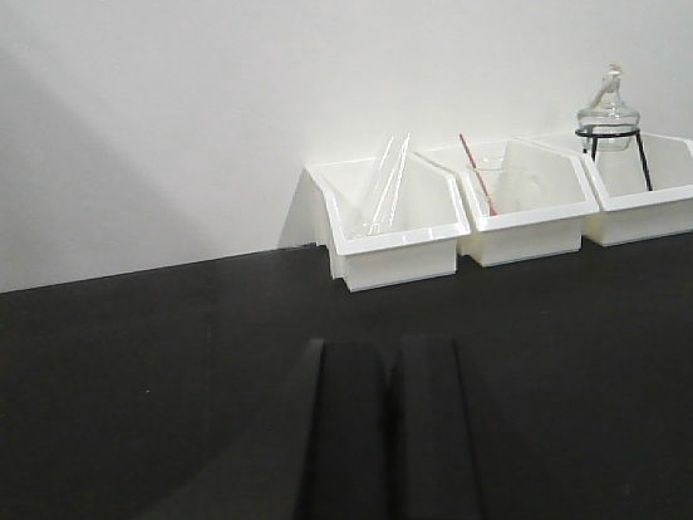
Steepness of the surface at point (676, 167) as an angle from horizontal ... 81°
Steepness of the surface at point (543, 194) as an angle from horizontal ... 76°
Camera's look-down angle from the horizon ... 19°
